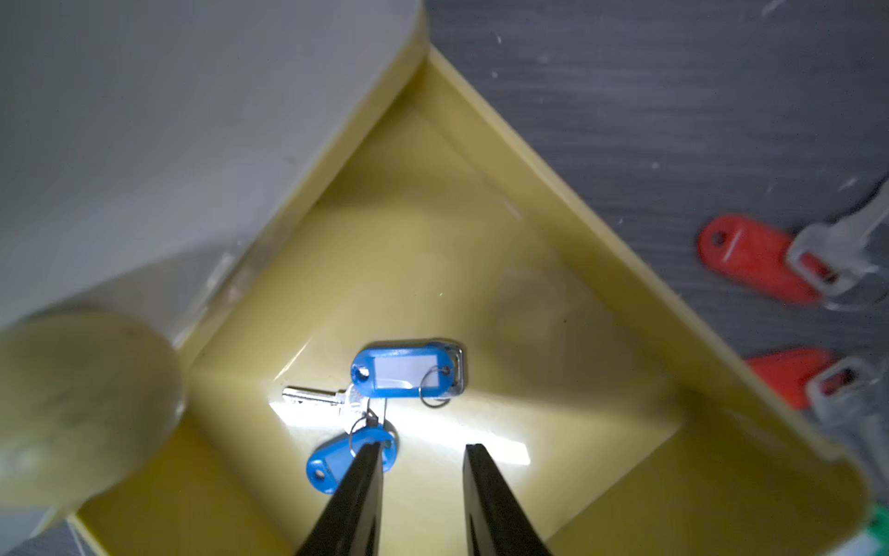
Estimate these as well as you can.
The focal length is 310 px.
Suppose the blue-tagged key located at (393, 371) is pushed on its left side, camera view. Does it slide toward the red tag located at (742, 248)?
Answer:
yes
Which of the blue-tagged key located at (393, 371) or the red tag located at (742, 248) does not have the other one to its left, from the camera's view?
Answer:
the blue-tagged key
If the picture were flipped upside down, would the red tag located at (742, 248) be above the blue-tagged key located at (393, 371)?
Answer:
no
